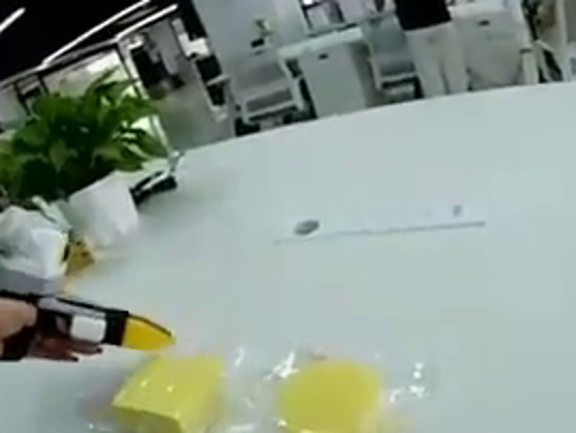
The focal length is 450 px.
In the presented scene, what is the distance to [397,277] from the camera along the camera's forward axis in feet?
1.561

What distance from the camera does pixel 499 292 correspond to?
0.399 meters

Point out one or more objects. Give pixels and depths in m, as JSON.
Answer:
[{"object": "square block", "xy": [170, 399], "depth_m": 0.347}, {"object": "potted plant", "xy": [73, 144], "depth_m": 0.776}, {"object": "round block", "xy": [330, 412], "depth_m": 0.293}]

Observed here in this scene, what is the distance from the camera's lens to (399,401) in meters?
0.327

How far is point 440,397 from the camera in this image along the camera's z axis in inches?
12.48

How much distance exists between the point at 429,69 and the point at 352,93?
63.3 cm

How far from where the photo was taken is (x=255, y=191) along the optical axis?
2.782 feet

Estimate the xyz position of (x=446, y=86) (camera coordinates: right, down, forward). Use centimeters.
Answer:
(104.2, -84.3, 272.9)

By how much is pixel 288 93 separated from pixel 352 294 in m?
3.029

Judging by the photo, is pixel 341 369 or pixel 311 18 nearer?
pixel 341 369

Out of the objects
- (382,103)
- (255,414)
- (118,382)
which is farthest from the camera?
(382,103)

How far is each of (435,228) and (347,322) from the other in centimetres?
18.4

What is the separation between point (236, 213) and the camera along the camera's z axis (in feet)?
2.578

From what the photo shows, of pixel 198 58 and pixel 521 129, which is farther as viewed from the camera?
pixel 198 58

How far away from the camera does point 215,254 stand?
0.666 metres

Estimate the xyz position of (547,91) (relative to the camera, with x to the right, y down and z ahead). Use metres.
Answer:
(0.595, -0.293, 0.878)

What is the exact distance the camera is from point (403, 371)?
354 millimetres

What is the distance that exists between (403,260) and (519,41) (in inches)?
114.13
